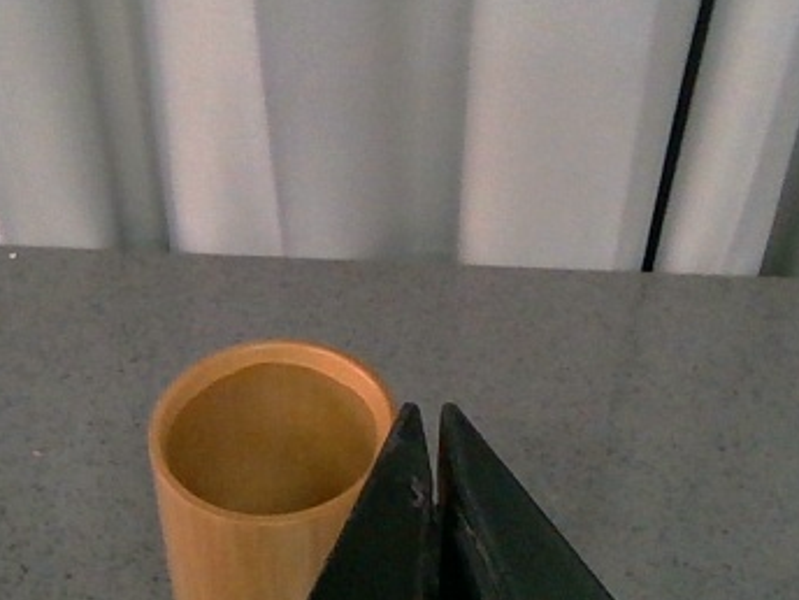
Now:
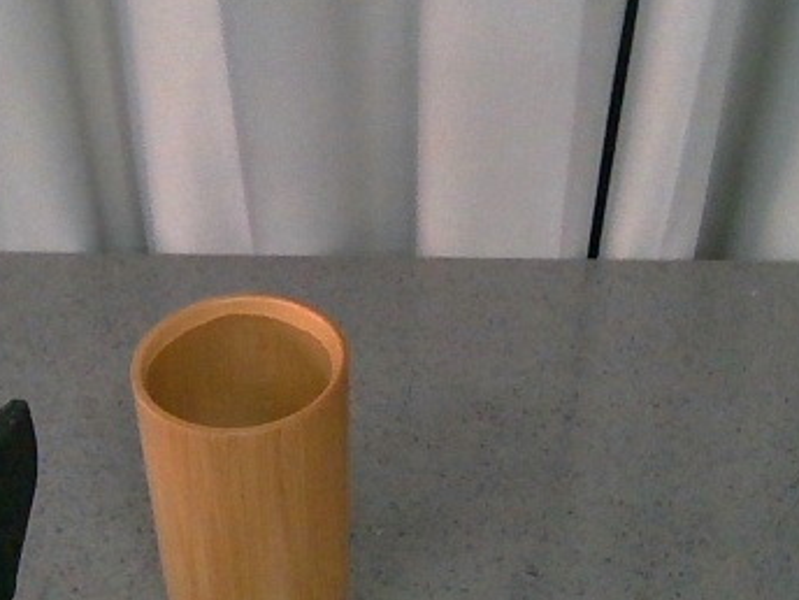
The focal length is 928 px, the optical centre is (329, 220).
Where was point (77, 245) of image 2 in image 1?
[95, 240]
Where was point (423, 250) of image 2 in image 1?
[466, 257]
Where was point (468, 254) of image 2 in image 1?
[513, 263]
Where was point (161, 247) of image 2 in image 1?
[184, 245]
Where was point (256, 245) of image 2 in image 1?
[286, 246]
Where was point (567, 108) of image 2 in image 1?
[632, 112]
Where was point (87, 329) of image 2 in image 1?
[103, 338]
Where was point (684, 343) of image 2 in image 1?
[750, 374]
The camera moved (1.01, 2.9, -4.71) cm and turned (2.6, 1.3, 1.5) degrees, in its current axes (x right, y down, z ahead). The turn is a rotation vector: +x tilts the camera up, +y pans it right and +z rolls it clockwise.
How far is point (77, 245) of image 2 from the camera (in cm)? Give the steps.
In image 1: (95, 240)
Lens distortion: small
Without the rotation = (95, 240) rotated by (-2.6, -1.3, -1.5) degrees = (73, 289)
Parallax in y = 289 - 245 = 44 px
Pixels from centre = 289 - 220 = 69 px
Depth = (focal length * move down - pixels from centre * move ahead) / parallax = (928 * 2.9 - 69 * (-4.71)) / 44 = (2691.2 - (-324.99)) / 44 = 3016.19 / 44 = 68.5 cm
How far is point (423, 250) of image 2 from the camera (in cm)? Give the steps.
In image 1: (466, 257)
Lens distortion: small
Without the rotation = (466, 257) rotated by (-2.6, -1.3, -1.5) degrees = (446, 296)
Parallax in y = 296 - 250 = 46 px
Pixels from centre = 296 - 220 = 76 px
Depth = (focal length * move down - pixels from centre * move ahead) / parallax = (928 * 2.9 - 76 * (-4.71)) / 46 = (2691.2 - (-357.96)) / 46 = 3049.16 / 46 = 66.3 cm
